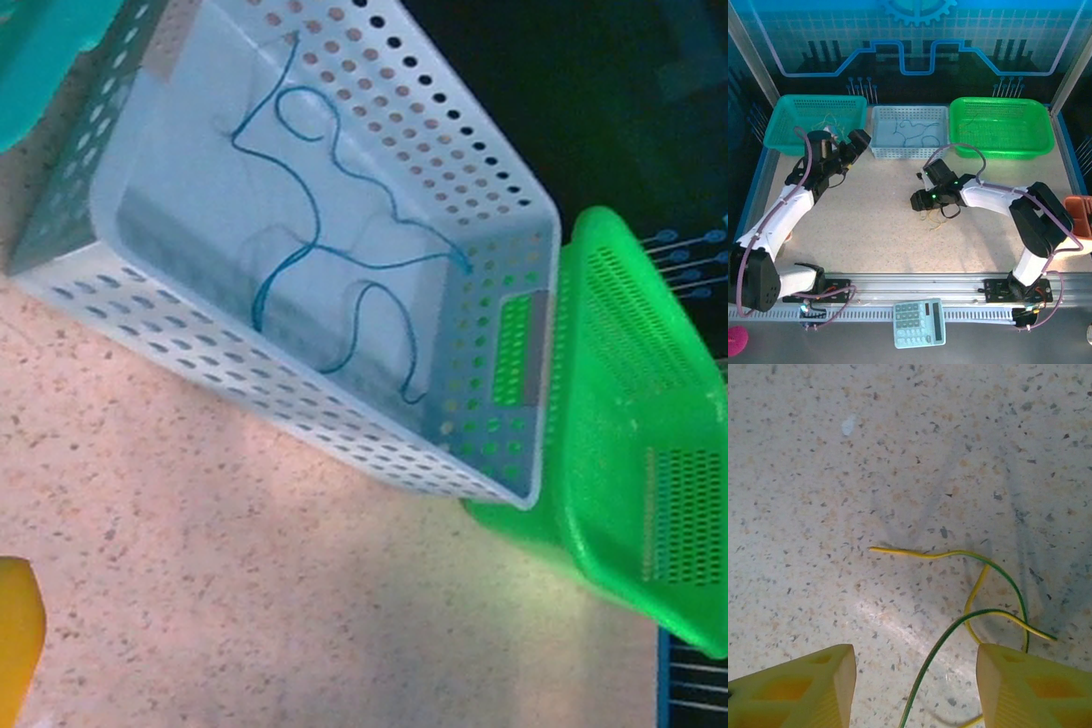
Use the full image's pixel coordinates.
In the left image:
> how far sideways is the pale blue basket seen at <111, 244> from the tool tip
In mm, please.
left by 87mm
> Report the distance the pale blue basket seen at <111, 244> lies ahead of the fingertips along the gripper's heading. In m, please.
around 0.14m
